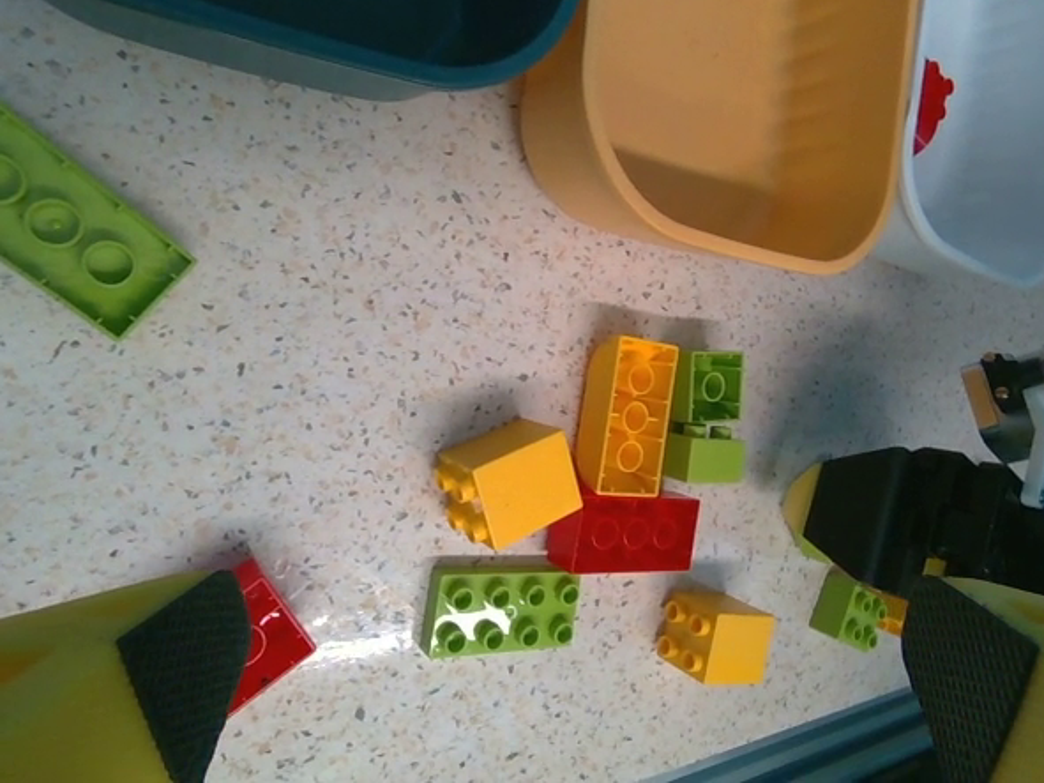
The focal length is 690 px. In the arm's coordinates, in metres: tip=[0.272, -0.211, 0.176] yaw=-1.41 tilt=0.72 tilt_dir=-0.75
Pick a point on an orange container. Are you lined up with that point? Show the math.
Orange container: pixel (716, 110)
Spot straight below the gripper: (295, 437)
Gap right in the picture: about 0.187 m
Gap up in the picture: about 0.137 m
Picture right, in the arm's axes = (cos(yaw), sin(yaw)) = (cos(-1.41), sin(-1.41)) = (0.160, -0.987)
Picture up, in the arm's axes = (-sin(yaw), cos(yaw)) = (0.987, 0.160)
Move = gap right * picture right + gap up * picture up = 0.187 * (0.160, -0.987) + 0.137 * (0.987, 0.160) = (0.165, -0.163) m
Target = tip + move = (0.272, -0.211) + (0.165, -0.163) = (0.437, -0.374) m
Length of the move = sqrt(0.165^2 + (-0.163)^2) = 0.232 m
Lined up (within 0.02 m)? 0.232 >= 0.02, so no
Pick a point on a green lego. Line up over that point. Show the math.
Green lego: pixel (73, 235)
Spot straight below the gripper: (295, 437)
Gap right in the picture: about -0.059 m
Gap up in the picture: about 0.062 m
Picture right, in the arm's axes = (cos(yaw), sin(yaw)) = (cos(-1.41), sin(-1.41)) = (0.160, -0.987)
Picture up, in the arm's axes = (-sin(yaw), cos(yaw)) = (0.987, 0.160)
Move = gap right * picture right + gap up * picture up = -0.059 * (0.160, -0.987) + 0.062 * (0.987, 0.160) = (0.052, 0.068) m
Target = tip + move = (0.272, -0.211) + (0.052, 0.068) = (0.324, -0.143) m
Length of the move = sqrt(0.052^2 + 0.068^2) = 0.086 m
Already lined up (within 0.02 m)? 0.086 >= 0.02, so no
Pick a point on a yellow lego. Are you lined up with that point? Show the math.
Yellow lego: pixel (507, 481)
Spot straight below the gripper: (295, 437)
Gap right in the picture: about 0.063 m
Gap up in the picture: about -0.016 m
Picture right, in the arm's axes = (cos(yaw), sin(yaw)) = (cos(-1.41), sin(-1.41)) = (0.160, -0.987)
Picture up, in the arm's axes = (-sin(yaw), cos(yaw)) = (0.987, 0.160)
Move = gap right * picture right + gap up * picture up = 0.063 * (0.160, -0.987) + (-0.016) * (0.987, 0.160) = (-0.006, -0.065) m
Target = tip + move = (0.272, -0.211) + (-0.006, -0.065) = (0.266, -0.276) m
Length of the move = sqrt((-0.006)^2 + (-0.065)^2) = 0.065 m
Lined up (within 0.02 m)? 0.065 >= 0.02, so no
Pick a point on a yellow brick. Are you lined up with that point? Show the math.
Yellow brick: pixel (716, 637)
Spot straight below the gripper: (295, 437)
Gap right in the picture: about 0.166 m
Gap up in the picture: about -0.099 m
Picture right, in the arm's axes = (cos(yaw), sin(yaw)) = (cos(-1.41), sin(-1.41)) = (0.160, -0.987)
Picture up, in the arm's axes = (-sin(yaw), cos(yaw)) = (0.987, 0.160)
Move = gap right * picture right + gap up * picture up = 0.166 * (0.160, -0.987) + (-0.099) * (0.987, 0.160) = (-0.071, -0.180) m
Target = tip + move = (0.272, -0.211) + (-0.071, -0.180) = (0.201, -0.391) m
Length of the move = sqrt((-0.071)^2 + (-0.180)^2) = 0.193 m
Lined up (within 0.02 m)? 0.193 >= 0.02, so no
